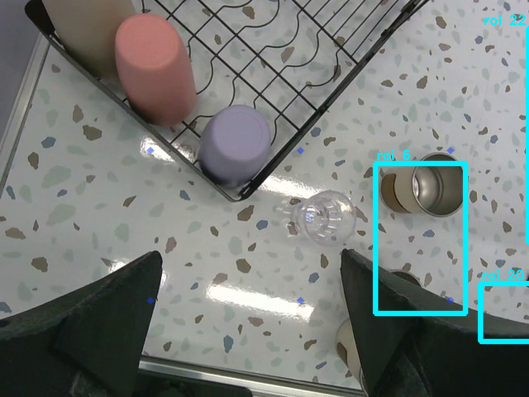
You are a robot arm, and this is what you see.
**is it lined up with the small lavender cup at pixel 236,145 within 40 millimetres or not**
nope

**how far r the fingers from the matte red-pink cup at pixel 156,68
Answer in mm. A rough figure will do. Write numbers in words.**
two hundred four millimetres

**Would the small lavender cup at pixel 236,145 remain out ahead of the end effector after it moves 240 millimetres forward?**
nope

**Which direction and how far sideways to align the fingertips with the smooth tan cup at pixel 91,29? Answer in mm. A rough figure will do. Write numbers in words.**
left by one hundred forty-seven millimetres

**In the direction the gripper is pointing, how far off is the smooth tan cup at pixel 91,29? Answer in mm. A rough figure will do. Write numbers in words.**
two hundred twenty millimetres

